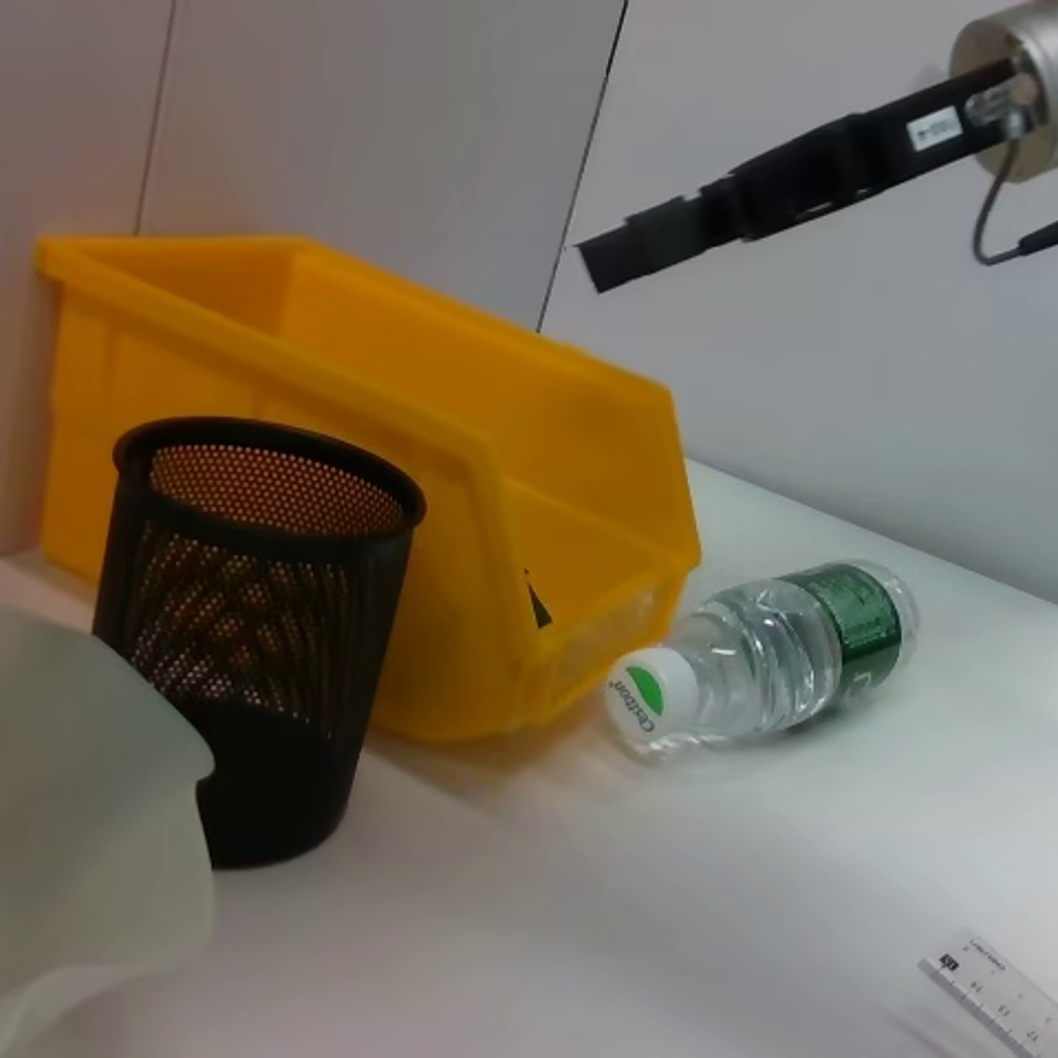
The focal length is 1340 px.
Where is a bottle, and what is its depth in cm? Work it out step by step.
Position in the image: (790, 649)
Edges: (740, 586), (783, 728)
Size in pixels = √((783 - 740)² + (728 - 586)²) = 148 px
Real size ≈ 5.9 cm
Depth = focal length · real size / size in pixels = 1340 · 5.9 / 148 = 53.4 cm
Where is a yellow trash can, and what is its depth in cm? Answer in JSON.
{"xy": [541, 450], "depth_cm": 55.1}
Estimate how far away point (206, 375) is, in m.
0.448
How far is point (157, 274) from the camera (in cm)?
50.1
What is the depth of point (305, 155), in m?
0.581
